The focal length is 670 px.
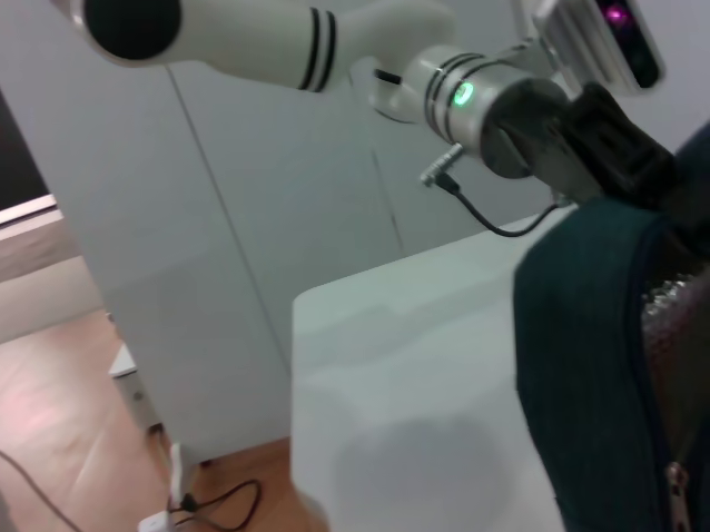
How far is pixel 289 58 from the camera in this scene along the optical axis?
0.472 meters

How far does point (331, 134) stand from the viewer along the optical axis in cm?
145.9

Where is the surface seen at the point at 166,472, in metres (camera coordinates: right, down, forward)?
(-0.595, 0.653, 2.149)

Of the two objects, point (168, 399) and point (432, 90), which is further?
point (168, 399)

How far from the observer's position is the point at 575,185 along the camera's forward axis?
1.019ft

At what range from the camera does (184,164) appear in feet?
4.956

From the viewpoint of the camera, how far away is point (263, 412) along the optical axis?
6.025ft

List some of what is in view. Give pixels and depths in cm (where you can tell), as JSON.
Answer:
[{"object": "black cable", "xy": [210, 505]}, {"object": "wooden floor", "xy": [67, 421], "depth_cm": 269.3}]

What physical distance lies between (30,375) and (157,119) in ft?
7.526

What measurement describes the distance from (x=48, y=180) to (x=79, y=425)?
4.613 ft

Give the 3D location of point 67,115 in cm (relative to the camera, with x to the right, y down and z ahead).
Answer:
(-62.1, -32.6, 147.7)

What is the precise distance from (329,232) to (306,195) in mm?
102

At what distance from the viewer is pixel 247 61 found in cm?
46.6

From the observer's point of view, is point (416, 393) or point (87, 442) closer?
point (416, 393)

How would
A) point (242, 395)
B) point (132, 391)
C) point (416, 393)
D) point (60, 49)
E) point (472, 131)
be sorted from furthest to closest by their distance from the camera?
1. point (132, 391)
2. point (242, 395)
3. point (60, 49)
4. point (416, 393)
5. point (472, 131)

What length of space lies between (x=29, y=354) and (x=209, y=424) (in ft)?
7.005

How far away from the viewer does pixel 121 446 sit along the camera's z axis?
2.383m

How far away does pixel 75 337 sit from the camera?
3.598 metres
